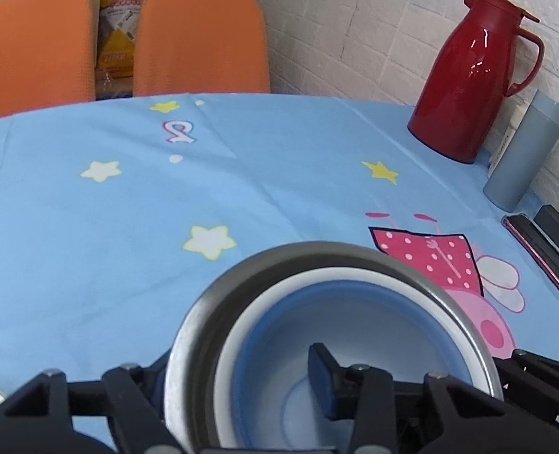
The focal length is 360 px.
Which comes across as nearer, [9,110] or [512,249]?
[512,249]

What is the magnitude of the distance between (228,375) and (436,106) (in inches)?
21.45

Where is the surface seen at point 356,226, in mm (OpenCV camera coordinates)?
(69, -1, 314)

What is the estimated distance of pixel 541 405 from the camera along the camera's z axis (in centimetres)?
11.3

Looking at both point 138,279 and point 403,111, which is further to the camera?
point 403,111

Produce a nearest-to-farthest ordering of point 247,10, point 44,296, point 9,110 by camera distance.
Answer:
point 44,296
point 9,110
point 247,10

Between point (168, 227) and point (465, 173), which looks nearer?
point (168, 227)

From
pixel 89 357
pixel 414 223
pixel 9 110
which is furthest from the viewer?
pixel 9 110

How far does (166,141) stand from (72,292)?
0.206 m

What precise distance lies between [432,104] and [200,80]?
0.580 metres

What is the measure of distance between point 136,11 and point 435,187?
107.2cm

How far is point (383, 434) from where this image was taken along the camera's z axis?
64 mm

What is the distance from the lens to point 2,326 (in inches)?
6.37

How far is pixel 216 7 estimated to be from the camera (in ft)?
2.613

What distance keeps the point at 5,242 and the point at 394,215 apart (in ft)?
1.139

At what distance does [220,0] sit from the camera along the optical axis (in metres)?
0.795

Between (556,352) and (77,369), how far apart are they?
1.278 feet

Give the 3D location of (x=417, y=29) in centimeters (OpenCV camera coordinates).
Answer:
(29.3, -42.9, 64.1)

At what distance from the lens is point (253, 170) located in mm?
346

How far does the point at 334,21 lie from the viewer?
2.784 ft

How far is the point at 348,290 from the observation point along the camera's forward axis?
0.144m

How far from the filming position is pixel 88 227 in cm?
24.1

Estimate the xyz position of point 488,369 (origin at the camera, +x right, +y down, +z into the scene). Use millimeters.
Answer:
(91, 59, 127)
